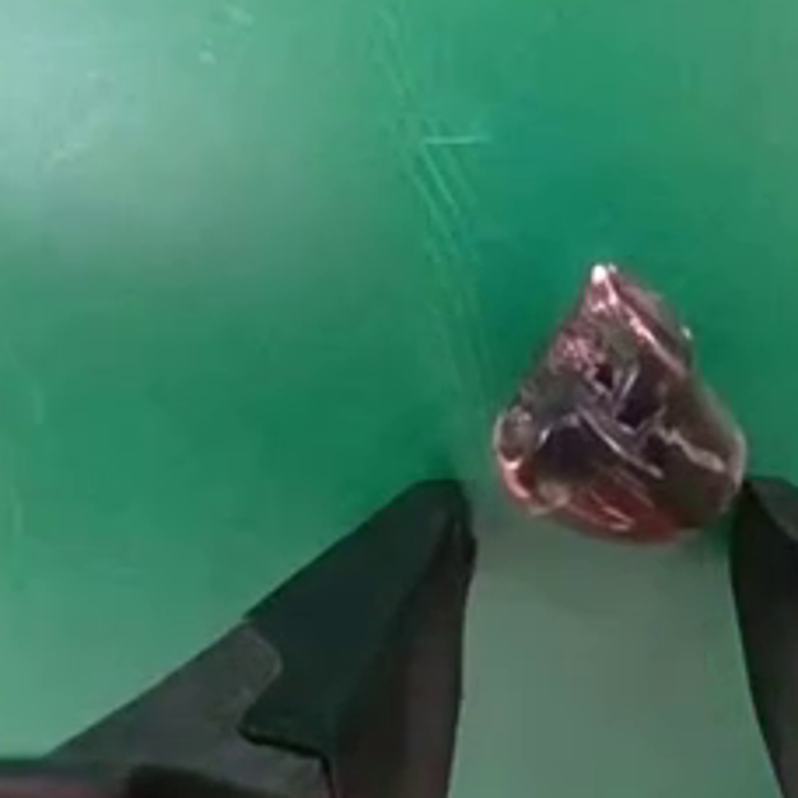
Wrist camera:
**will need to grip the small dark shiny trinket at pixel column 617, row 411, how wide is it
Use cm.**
2.2 centimeters

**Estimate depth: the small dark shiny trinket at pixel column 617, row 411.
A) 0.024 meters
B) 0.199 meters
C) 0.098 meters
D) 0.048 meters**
C)

